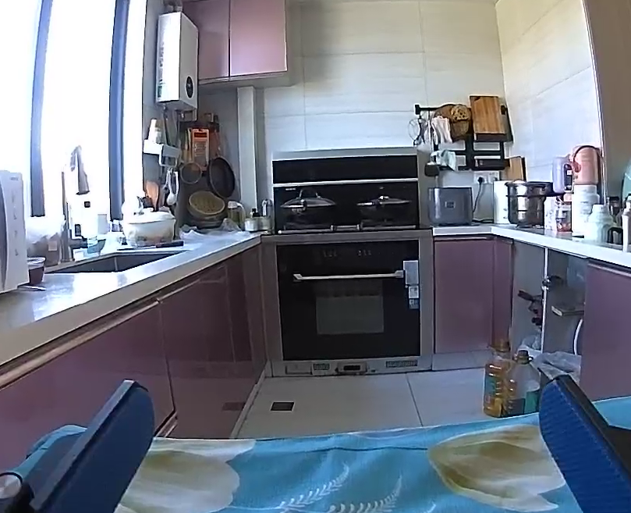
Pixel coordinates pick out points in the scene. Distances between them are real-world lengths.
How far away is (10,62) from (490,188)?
2683 millimetres

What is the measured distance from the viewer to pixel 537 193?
2097 millimetres

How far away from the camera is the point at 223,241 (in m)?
2.158

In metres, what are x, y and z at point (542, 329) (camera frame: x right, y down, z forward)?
(0.947, 0.312, 1.842)

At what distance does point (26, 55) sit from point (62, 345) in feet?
4.433

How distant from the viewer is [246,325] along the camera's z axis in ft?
7.438

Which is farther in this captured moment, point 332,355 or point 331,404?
point 332,355

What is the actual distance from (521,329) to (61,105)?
2.295 m

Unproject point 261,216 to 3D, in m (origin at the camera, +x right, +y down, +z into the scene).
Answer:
(-0.326, -0.240, 2.895)

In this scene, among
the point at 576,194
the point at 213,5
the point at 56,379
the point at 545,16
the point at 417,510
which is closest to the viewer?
the point at 417,510

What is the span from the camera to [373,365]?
8.331ft

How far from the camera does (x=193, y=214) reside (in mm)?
2802

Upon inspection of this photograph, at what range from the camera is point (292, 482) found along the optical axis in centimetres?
35.1

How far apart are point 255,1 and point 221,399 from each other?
7.512 ft

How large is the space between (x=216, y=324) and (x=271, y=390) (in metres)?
0.809

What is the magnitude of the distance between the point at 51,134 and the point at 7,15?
549 mm

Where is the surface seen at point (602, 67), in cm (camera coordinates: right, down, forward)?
(120.1, -79.9, 165.2)

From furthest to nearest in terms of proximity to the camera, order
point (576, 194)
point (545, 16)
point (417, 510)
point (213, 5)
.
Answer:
point (213, 5)
point (545, 16)
point (576, 194)
point (417, 510)

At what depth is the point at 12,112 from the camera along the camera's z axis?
1.428 meters

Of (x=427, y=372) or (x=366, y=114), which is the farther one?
(x=366, y=114)

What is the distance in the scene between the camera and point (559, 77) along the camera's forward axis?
2037 mm

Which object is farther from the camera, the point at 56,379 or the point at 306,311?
the point at 306,311

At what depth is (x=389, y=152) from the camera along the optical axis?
283.5 centimetres
